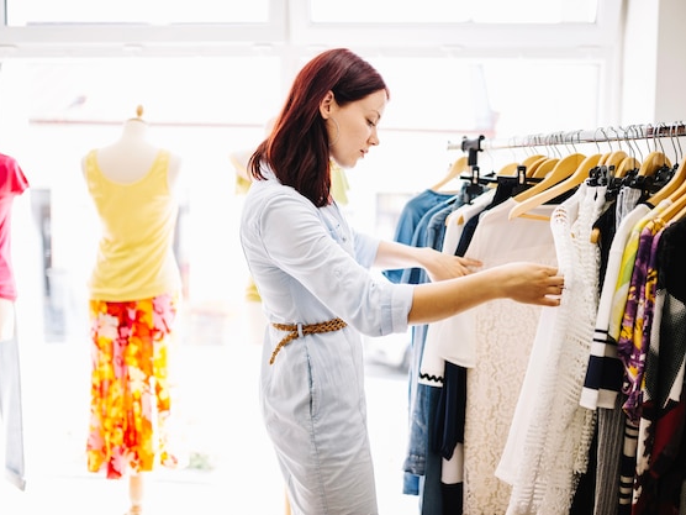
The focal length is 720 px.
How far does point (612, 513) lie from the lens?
1347mm

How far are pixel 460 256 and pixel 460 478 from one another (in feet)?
1.87

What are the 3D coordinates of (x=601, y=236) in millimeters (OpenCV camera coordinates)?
(525, -43, 1447)

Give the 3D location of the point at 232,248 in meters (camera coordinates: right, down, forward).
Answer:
(-0.46, -0.04, 2.98)

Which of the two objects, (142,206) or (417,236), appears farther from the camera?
(142,206)

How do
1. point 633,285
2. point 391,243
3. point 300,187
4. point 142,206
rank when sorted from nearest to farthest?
point 633,285
point 300,187
point 391,243
point 142,206

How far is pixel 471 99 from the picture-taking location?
2975 millimetres

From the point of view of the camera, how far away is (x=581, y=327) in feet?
4.66

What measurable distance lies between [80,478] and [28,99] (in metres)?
1.72

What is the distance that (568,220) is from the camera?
4.96ft

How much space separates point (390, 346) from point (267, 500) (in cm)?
84

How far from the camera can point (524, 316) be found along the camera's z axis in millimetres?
1820

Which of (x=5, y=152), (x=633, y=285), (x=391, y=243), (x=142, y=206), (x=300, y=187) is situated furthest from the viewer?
(x=5, y=152)

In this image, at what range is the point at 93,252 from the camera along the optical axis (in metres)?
3.16

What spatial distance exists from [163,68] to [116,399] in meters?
1.41

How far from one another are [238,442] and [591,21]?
229cm

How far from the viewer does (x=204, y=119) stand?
10.2 ft

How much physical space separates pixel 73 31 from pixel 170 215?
95 centimetres

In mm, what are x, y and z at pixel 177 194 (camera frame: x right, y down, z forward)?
(-625, -237, 2702)

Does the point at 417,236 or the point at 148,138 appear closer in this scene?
the point at 417,236

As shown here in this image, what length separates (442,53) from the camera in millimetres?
2859

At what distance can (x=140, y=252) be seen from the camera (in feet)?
8.55

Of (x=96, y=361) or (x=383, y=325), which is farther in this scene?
(x=96, y=361)
